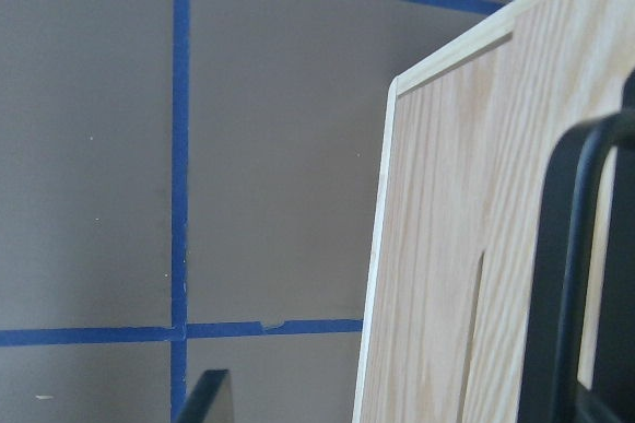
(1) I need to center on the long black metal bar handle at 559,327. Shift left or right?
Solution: right
